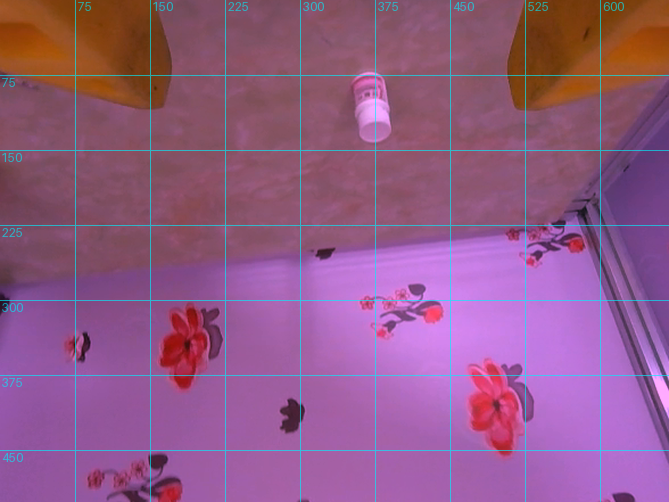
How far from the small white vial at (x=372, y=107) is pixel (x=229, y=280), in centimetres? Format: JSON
{"answer_cm": 39.6}
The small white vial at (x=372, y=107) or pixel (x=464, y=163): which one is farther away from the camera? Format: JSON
{"answer": "pixel (x=464, y=163)"}
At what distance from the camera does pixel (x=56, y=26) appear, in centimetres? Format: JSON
{"answer_cm": 6.2}
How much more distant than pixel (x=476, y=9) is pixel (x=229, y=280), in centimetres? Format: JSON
{"answer_cm": 34.3}
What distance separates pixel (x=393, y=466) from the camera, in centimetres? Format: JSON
{"answer_cm": 54.4}
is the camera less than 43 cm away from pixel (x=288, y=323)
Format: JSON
{"answer": false}
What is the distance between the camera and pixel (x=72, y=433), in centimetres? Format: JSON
{"answer_cm": 58.1}
